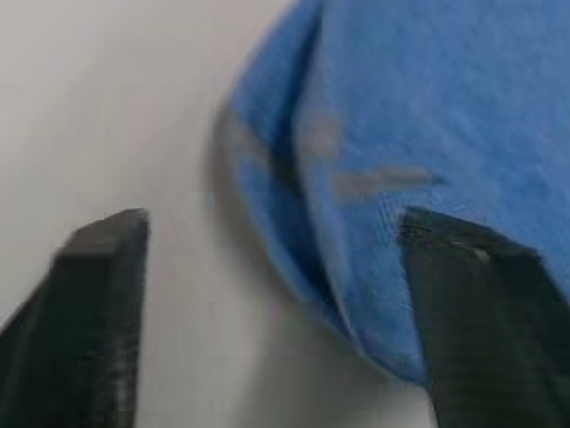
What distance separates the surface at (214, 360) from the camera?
Seen from the camera, the surface at (214, 360) lies at a depth of 121 mm.
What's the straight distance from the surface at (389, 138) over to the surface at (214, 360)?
Taking depth into account, the surface at (389, 138) and the surface at (214, 360) are 52 mm apart.
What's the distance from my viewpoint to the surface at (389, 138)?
The surface at (389, 138) appears at a camera distance of 130 mm.
